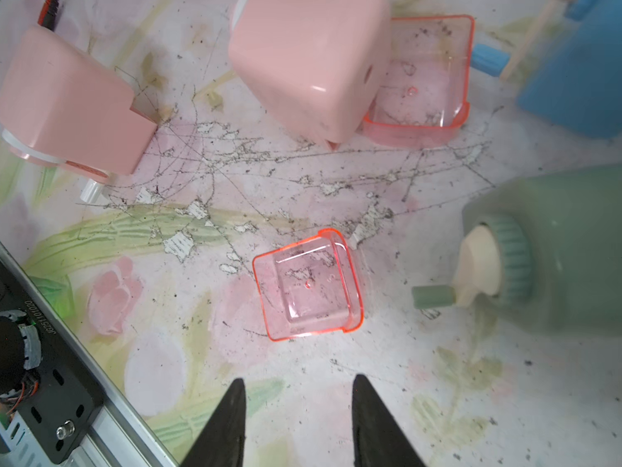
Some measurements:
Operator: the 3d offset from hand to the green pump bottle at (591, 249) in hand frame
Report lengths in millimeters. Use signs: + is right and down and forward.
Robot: +88, -47, +11
